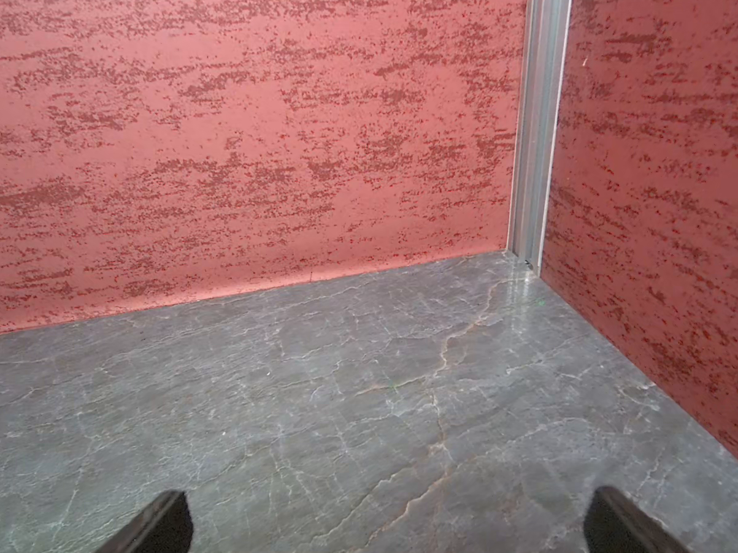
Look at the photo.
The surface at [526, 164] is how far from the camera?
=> about 49.3 centimeters
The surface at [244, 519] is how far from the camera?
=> about 24.7 centimeters
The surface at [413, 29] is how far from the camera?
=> about 42.3 centimeters
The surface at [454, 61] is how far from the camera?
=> about 44.4 centimeters
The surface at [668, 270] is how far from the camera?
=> about 33.9 centimeters
